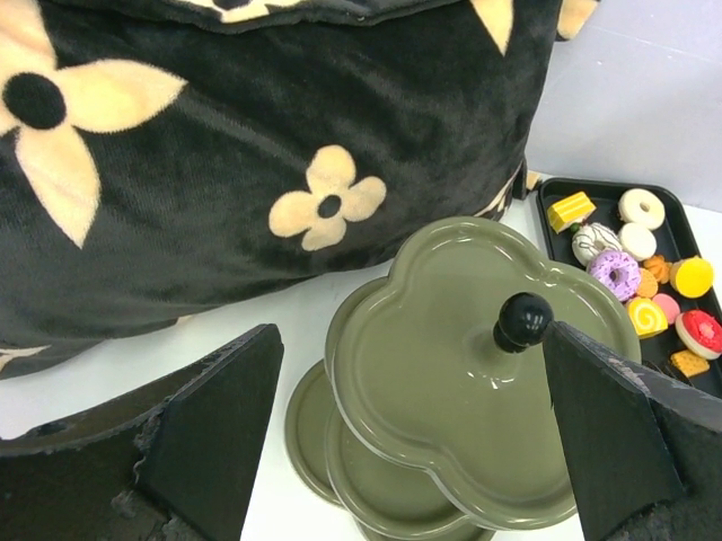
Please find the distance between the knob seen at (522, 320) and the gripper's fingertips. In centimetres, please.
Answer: around 12.1 cm
